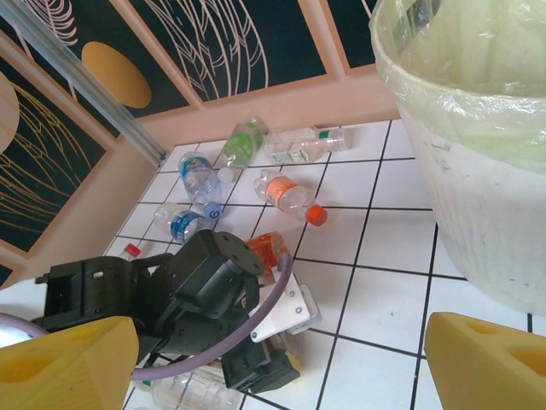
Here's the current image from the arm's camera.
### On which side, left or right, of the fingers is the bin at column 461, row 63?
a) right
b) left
a)

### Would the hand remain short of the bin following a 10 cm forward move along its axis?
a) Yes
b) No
a)

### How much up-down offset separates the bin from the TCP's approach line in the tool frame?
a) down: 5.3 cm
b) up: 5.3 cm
b)

